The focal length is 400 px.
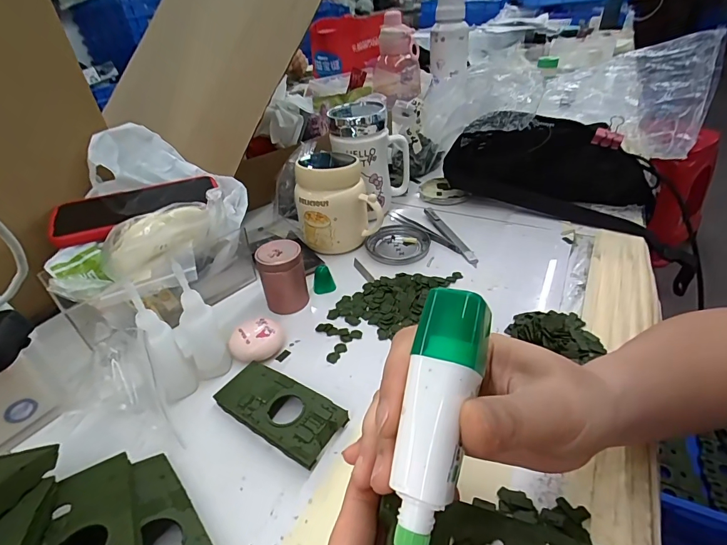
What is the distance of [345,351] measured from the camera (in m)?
0.366

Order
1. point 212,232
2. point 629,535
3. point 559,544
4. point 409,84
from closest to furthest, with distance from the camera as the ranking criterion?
point 559,544 < point 629,535 < point 212,232 < point 409,84

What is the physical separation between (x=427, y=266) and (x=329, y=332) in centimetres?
14.7

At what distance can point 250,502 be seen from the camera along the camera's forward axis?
26.5cm

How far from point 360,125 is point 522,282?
0.871 ft

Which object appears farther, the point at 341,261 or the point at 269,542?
the point at 341,261

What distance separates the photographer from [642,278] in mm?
414

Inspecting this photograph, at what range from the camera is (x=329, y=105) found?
655mm

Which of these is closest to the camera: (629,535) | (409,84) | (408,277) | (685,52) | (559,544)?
(559,544)

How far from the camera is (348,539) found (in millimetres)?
150

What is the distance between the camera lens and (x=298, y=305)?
0.419m

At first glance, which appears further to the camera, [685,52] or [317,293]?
[685,52]

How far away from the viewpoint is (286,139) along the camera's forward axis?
60.9 centimetres

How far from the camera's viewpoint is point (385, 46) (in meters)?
0.853

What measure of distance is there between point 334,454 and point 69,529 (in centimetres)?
15.6

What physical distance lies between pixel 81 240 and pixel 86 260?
0.072 feet

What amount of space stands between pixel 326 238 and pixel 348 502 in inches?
13.56

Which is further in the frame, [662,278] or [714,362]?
[662,278]

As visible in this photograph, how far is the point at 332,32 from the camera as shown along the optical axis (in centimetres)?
100.5

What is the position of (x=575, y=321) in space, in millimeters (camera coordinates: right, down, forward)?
(196, 45, 369)

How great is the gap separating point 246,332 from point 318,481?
0.482 feet

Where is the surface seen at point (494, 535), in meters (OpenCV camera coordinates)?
(0.053, 0.106, 0.161)

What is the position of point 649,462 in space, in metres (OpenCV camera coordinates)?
(0.192, 0.128, 0.268)
